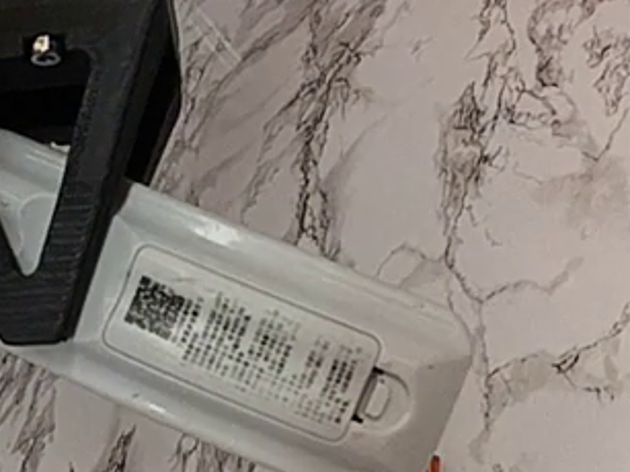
Question: Not the pixel distance, the real one: how far is pixel <282, 152> from pixel <530, 81>?
Answer: 0.183 metres

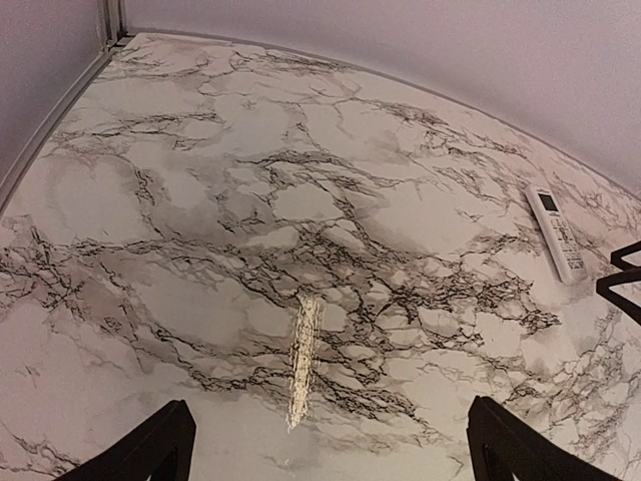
Question: Not the pixel distance, the real one: how far is pixel <563, 75> from pixel <291, 220>?
Answer: 0.494 metres

